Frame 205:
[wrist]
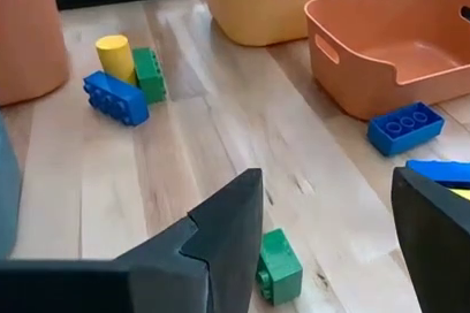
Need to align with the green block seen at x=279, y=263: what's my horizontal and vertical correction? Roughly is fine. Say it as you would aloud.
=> Two centimetres to the left; ten centimetres down
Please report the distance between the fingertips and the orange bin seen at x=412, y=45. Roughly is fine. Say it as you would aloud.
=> Forty-two centimetres
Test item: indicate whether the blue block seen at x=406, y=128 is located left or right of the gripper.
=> Right
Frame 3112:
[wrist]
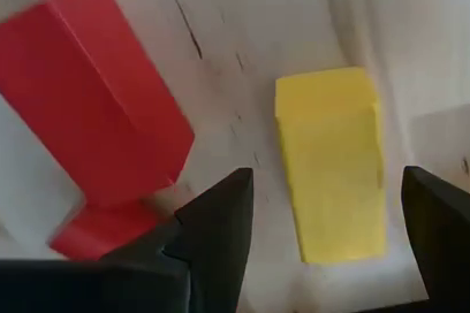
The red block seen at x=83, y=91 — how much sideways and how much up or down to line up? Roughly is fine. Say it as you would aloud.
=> Seven centimetres to the left; three centimetres up
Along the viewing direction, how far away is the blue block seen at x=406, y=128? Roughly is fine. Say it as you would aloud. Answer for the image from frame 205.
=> Thirty-four centimetres
